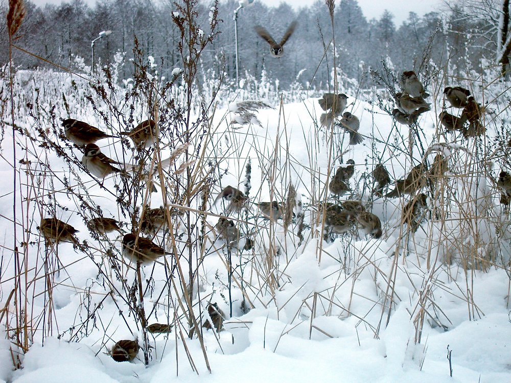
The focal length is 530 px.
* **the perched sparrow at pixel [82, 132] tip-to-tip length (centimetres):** 14
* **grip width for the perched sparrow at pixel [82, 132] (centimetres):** 6
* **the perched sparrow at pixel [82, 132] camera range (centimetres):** 138
